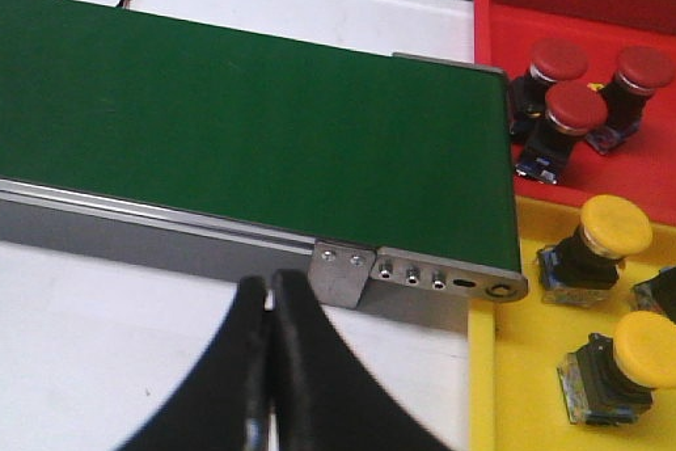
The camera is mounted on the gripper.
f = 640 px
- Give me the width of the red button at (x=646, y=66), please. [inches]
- Around 1.4 inches across.
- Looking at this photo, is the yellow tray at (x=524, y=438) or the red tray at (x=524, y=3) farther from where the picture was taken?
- The red tray is more distant.
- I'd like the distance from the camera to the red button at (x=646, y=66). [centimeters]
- It's roughly 43.3 centimeters from the lens.
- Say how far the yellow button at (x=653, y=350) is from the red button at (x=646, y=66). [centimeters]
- Just about 20.7 centimeters.
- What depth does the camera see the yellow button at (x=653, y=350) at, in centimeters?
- Close to 30.9 centimeters.
